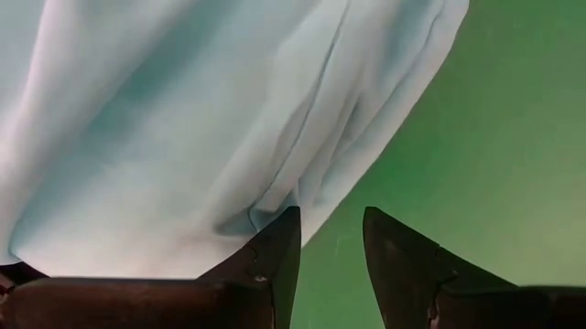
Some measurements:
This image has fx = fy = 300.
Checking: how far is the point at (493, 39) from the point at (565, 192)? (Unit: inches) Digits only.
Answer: 3.4
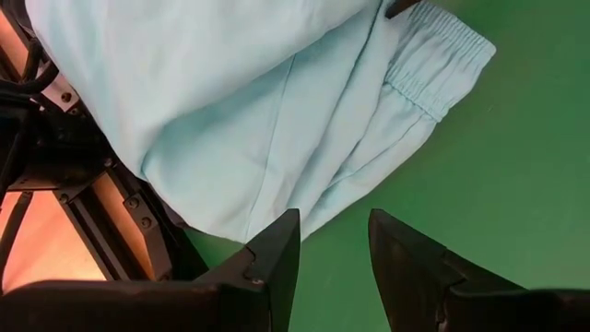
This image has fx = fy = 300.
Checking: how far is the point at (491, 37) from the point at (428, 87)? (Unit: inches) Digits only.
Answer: 4.3
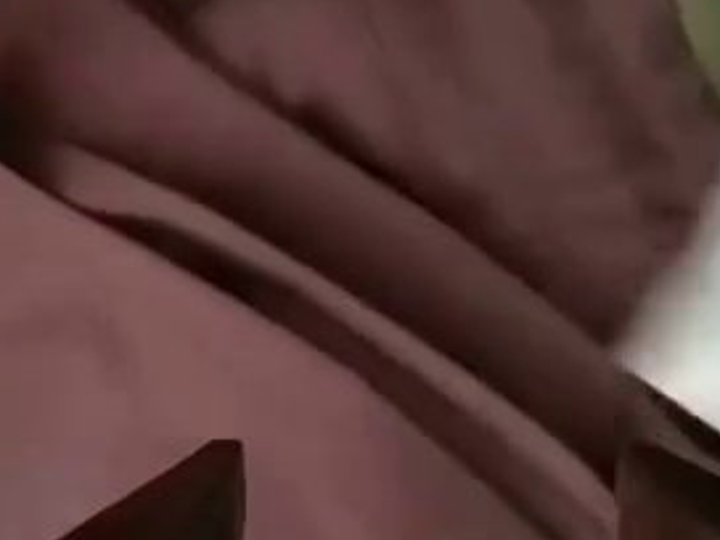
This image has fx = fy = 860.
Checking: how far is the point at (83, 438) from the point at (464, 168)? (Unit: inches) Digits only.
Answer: 3.7
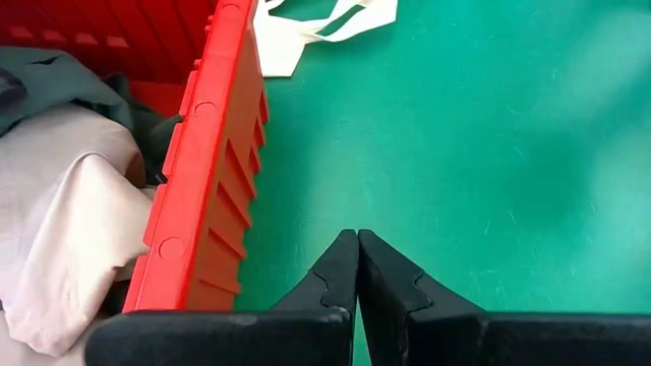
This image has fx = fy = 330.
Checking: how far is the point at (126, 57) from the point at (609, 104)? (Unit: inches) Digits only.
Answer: 21.2
